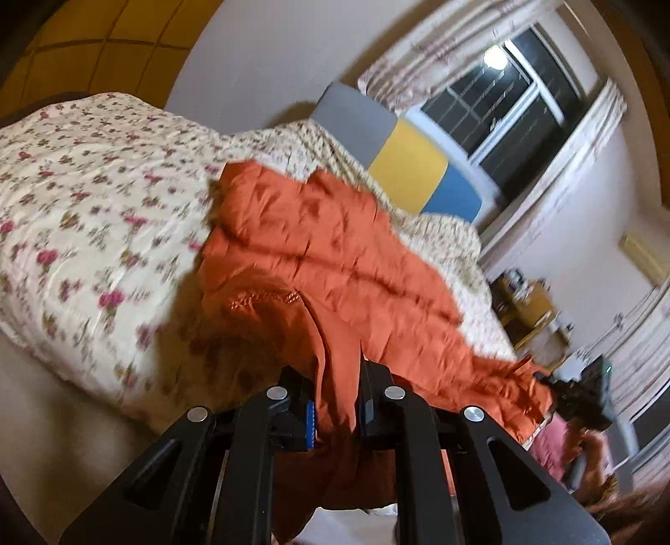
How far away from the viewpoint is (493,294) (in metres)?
1.876

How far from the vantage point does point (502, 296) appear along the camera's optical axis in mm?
1803

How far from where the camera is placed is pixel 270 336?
0.115 m

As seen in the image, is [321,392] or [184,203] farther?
[184,203]

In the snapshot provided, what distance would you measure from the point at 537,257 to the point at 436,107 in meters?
1.594

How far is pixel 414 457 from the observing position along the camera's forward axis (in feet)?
0.165

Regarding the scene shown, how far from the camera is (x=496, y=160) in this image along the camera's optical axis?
4.927 feet

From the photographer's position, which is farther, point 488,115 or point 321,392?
point 488,115

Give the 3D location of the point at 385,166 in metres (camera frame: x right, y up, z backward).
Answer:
(0.250, 0.574, -1.185)

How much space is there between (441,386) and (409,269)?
0.722ft

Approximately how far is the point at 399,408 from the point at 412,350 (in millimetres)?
251

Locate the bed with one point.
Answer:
[92,218]

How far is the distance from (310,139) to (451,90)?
118.3cm

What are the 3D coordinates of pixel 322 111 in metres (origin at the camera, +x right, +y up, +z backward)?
(-0.061, 0.800, -1.034)

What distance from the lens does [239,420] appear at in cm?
6.4

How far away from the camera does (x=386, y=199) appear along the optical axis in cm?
118.7

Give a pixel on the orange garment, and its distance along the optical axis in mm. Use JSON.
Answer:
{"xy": [318, 252], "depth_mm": 314}

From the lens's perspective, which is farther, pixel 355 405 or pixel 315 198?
pixel 315 198

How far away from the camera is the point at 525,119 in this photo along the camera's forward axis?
1.263m
